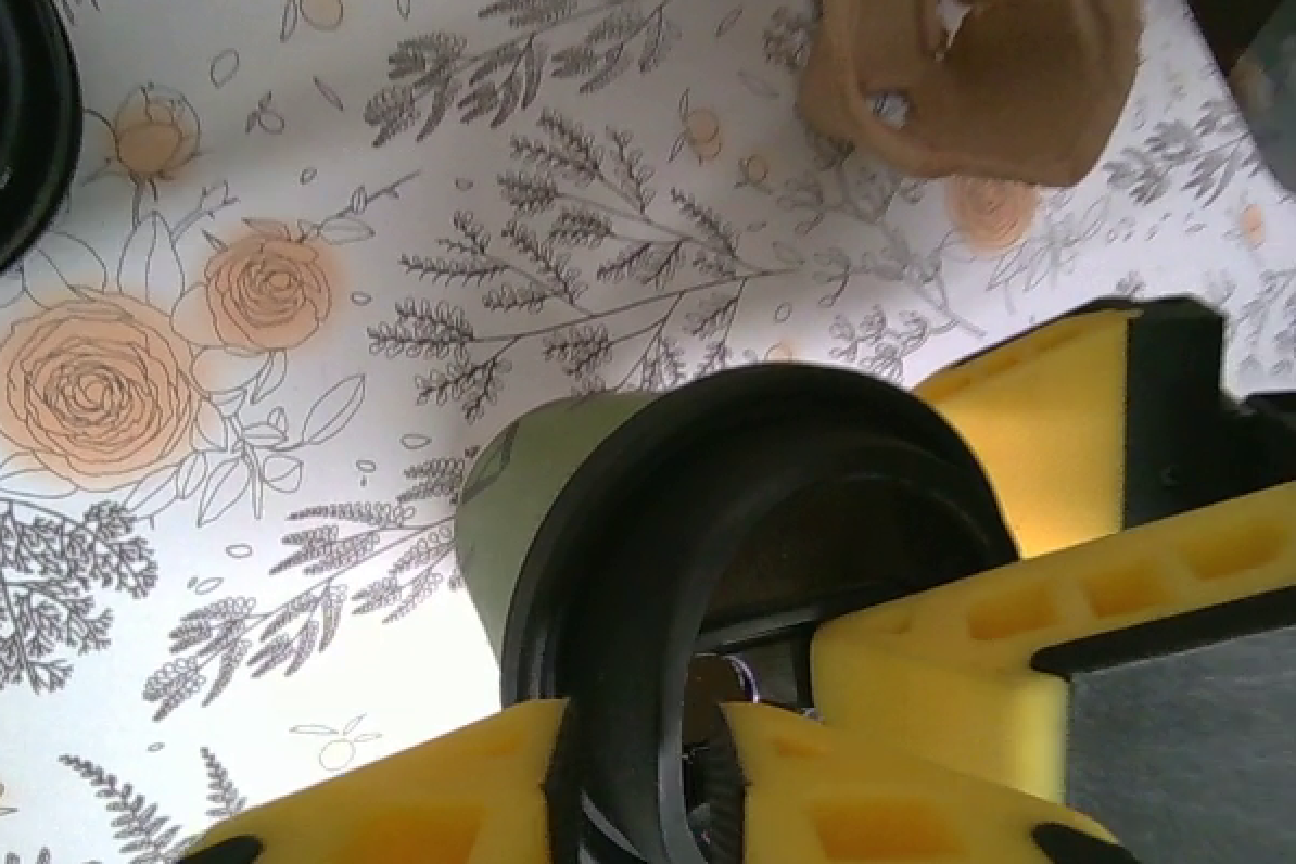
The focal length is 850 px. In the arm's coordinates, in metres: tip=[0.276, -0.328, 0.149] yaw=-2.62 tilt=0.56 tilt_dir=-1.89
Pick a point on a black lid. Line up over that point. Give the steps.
Black lid: at (645, 561)
Where the gripper would land: (558, 657)
Offset right in the picture ≈ 0.010 m
Offset up in the picture ≈ 0.014 m
Picture right, in the arm's axes = (cos(yaw), sin(yaw)) = (cos(-2.62), sin(-2.62)) = (-0.867, -0.498)
Picture up, in the arm's axes = (-sin(yaw), cos(yaw)) = (0.498, -0.867)
Move = offset right * picture right + offset up * picture up = 0.010 * (-0.867, -0.498) + 0.014 * (0.498, -0.867) = (-0.002, -0.017) m
New position = tip + move = (0.276, -0.328) + (-0.002, -0.017) = (0.274, -0.345) m
Distance to move = sqrt((-0.002)^2 + (-0.017)^2) = 0.017 m
Already lined up (within 0.02 m)? 0.017 < 0.02, so yes
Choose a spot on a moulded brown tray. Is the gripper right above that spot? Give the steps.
Moulded brown tray: at (971, 40)
Where the gripper would land: (558, 657)
Offset right in the picture ≈ 0.166 m
Offset up in the picture ≈ 0.136 m
Picture right, in the arm's axes = (cos(yaw), sin(yaw)) = (cos(-2.62), sin(-2.62)) = (-0.867, -0.498)
Picture up, in the arm's axes = (-sin(yaw), cos(yaw)) = (0.498, -0.867)
Move = offset right * picture right + offset up * picture up = 0.166 * (-0.867, -0.498) + 0.136 * (0.498, -0.867) = (-0.076, -0.201) m
New position = tip + move = (0.276, -0.328) + (-0.076, -0.201) = (0.200, -0.529) m
Distance to move = sqrt((-0.076)^2 + (-0.201)^2) = 0.215 m
Lined up (within 0.02 m)? 0.215 >= 0.02, so no
